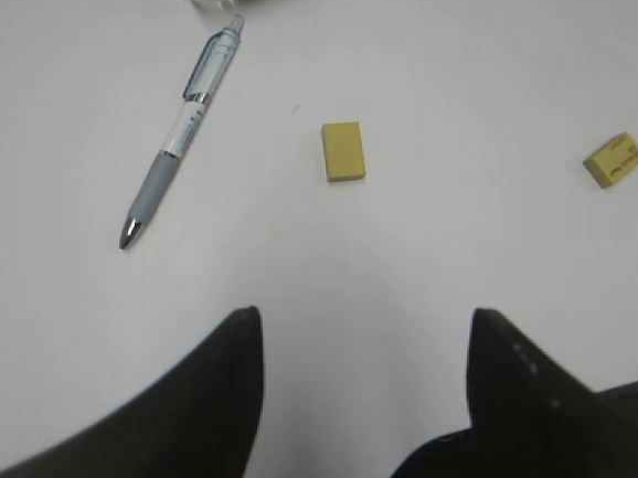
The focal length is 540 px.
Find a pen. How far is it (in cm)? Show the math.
Pixel: (216, 55)
Opposite edges: (121, 249), (236, 15)
Span in the image = √((236 - 121)² + (249 - 15)²) = 261 px
Real span ≈ 14.9 cm
Depth = focal length · real span / span in the image = 540 · 14.9 / 261 = 30.8 cm
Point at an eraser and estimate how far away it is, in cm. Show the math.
Pixel: (616, 160)
Opposite edges: (593, 177), (637, 143)
Span in the image = √((637 - 593)² + (177 - 143)²) = 56 px
Real span ≈ 3.4 cm
Depth = focal length · real span / span in the image = 540 · 3.4 / 56 = 32.8 cm
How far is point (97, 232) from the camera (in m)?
0.283
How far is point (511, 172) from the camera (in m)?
0.333
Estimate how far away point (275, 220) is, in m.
0.301
